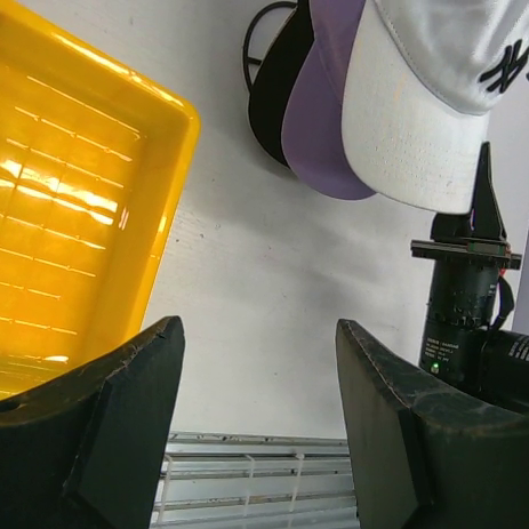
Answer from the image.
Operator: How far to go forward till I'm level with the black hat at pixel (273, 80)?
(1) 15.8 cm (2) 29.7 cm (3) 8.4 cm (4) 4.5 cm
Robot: (2) 29.7 cm
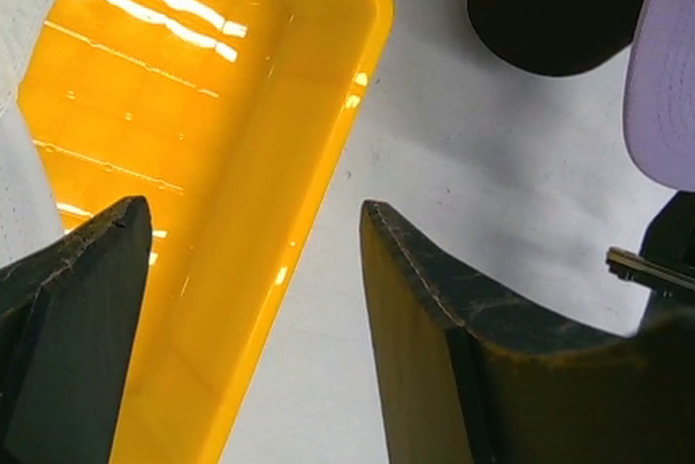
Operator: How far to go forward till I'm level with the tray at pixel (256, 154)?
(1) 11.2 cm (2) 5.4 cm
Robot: (1) 11.2 cm
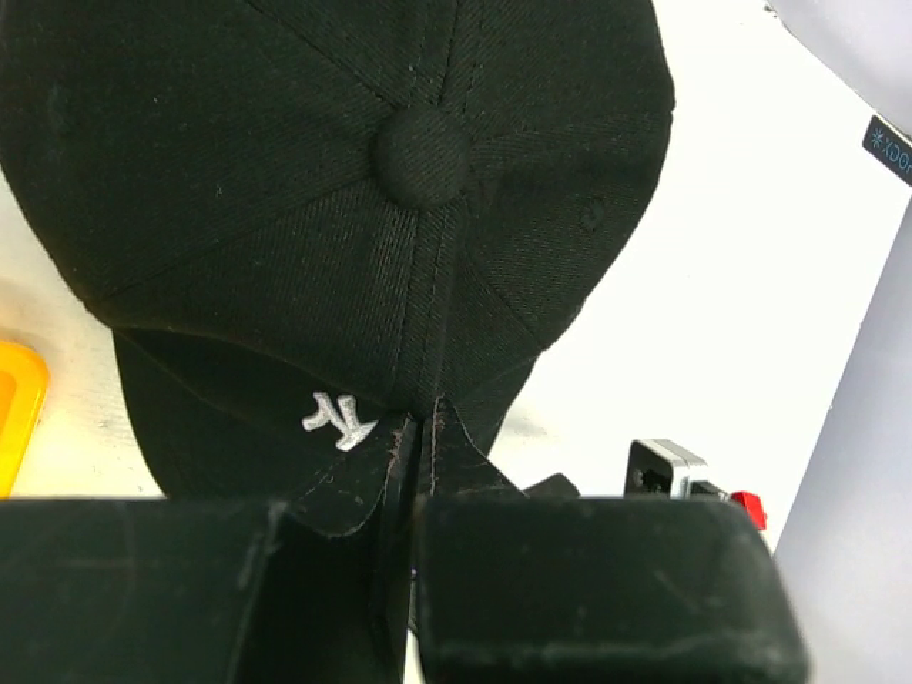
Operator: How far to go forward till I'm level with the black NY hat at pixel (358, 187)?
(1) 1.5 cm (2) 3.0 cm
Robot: (2) 3.0 cm
